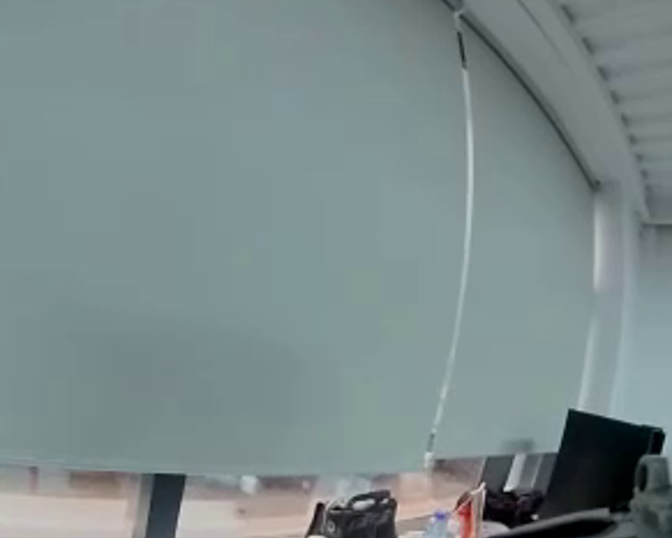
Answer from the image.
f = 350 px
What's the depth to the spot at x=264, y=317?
Approximately 0.715 m

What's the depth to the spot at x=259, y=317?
Approximately 0.708 m

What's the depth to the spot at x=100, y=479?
Approximately 0.630 m

